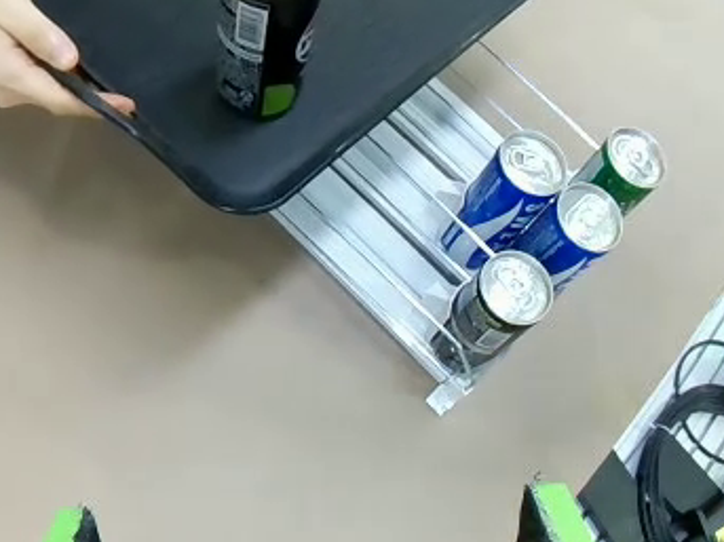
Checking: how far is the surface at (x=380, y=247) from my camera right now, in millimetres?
623 millimetres
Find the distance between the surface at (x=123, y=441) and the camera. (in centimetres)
52 centimetres
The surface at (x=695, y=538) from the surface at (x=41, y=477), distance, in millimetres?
630 millimetres
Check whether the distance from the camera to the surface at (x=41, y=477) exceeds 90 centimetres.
no
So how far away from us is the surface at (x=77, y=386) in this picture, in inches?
21 inches
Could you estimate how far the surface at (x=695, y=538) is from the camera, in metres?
0.71 metres
